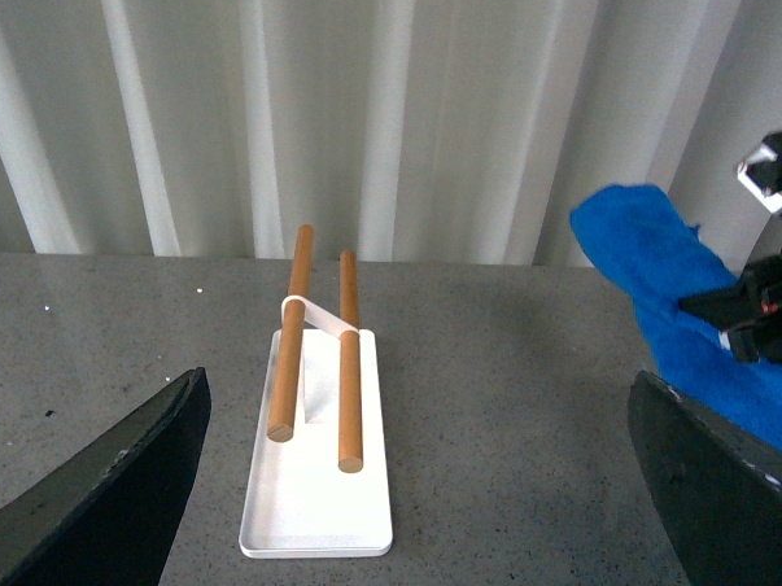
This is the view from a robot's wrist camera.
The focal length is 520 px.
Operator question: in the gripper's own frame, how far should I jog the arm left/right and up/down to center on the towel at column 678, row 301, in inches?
7.2 inches right; 3.8 inches down
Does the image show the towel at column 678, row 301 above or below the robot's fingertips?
above
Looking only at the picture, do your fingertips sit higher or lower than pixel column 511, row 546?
higher
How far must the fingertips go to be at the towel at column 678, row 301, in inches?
11.0 inches
